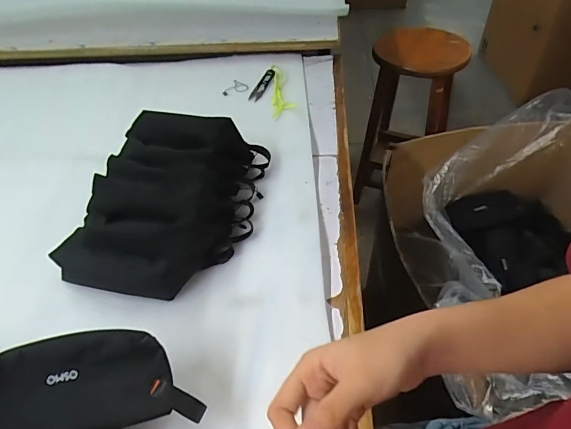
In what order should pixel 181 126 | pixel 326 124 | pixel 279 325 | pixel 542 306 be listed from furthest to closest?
pixel 326 124 > pixel 181 126 > pixel 279 325 > pixel 542 306

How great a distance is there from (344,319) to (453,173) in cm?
48.9

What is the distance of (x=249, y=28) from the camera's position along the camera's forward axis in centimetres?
92.4

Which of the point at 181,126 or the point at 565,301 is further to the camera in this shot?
the point at 181,126

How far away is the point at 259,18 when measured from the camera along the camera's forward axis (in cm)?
87.5

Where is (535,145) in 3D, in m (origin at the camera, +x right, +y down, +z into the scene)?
(0.593, -0.165, 0.966)

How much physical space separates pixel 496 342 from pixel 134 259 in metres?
0.381

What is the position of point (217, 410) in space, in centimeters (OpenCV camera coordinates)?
(-6.7, 19.3, 39.9)

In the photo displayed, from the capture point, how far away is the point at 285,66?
0.824m

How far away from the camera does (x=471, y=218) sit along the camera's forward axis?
1.073m

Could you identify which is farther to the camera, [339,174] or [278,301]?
[339,174]

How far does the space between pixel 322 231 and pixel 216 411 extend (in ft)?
0.839

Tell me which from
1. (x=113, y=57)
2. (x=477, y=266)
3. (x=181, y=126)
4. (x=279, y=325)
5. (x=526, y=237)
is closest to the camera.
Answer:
(x=279, y=325)

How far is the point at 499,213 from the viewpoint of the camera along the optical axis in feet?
3.574

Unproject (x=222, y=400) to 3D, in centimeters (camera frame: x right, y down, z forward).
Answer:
(-6.3, 18.6, 40.6)

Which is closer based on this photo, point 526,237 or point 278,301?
point 278,301

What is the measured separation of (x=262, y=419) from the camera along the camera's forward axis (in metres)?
0.398

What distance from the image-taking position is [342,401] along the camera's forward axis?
0.252 meters

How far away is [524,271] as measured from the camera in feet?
3.131

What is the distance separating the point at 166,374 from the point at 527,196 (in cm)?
104.7

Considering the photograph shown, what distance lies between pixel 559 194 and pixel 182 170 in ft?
3.308

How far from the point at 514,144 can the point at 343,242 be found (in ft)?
2.046

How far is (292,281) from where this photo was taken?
19.36 inches
